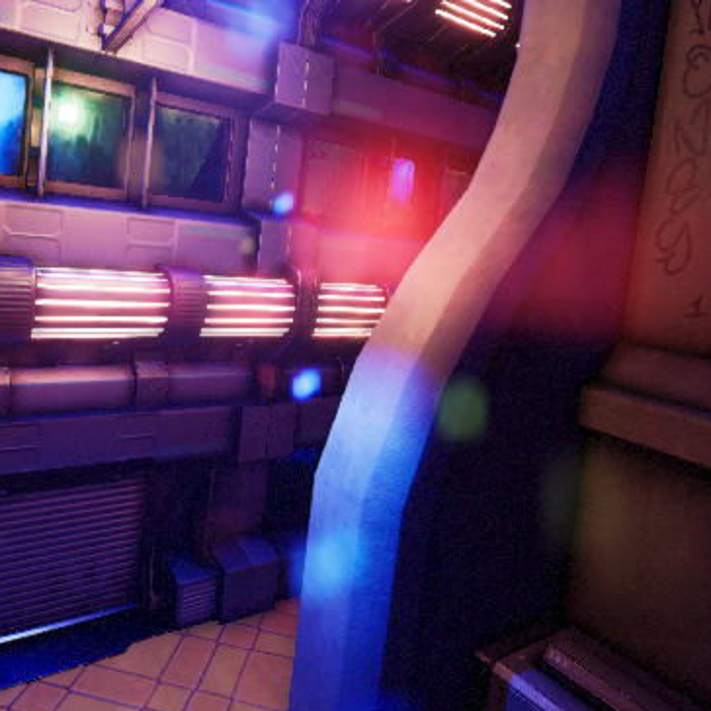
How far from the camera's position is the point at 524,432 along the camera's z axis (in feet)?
23.2

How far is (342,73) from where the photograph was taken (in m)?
8.20

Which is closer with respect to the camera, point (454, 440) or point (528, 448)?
point (454, 440)

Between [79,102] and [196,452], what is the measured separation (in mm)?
4535

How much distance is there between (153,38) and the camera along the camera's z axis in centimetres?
646

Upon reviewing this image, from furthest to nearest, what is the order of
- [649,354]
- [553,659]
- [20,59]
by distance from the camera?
1. [649,354]
2. [553,659]
3. [20,59]

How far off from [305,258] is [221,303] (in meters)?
1.60

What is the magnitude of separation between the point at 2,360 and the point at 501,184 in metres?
5.69

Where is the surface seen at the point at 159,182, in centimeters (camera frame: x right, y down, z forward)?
(-253, -223, 760)

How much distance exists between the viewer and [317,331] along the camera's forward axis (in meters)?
8.31

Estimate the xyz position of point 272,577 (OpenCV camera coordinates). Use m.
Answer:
(-1.22, 3.07, 9.19)

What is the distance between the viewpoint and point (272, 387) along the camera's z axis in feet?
28.4

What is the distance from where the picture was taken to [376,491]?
568 centimetres

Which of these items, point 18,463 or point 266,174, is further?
point 266,174

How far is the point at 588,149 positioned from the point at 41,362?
20.9 feet

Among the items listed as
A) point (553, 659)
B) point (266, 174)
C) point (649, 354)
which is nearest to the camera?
point (553, 659)

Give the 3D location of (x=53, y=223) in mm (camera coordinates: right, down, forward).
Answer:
(-3234, -1415, 6265)

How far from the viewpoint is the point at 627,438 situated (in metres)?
7.27

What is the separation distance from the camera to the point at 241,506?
9.24m

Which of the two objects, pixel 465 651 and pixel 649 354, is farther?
pixel 649 354

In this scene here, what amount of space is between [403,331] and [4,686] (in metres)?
5.91

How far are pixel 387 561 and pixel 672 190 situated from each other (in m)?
5.27

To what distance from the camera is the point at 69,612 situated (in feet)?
26.5
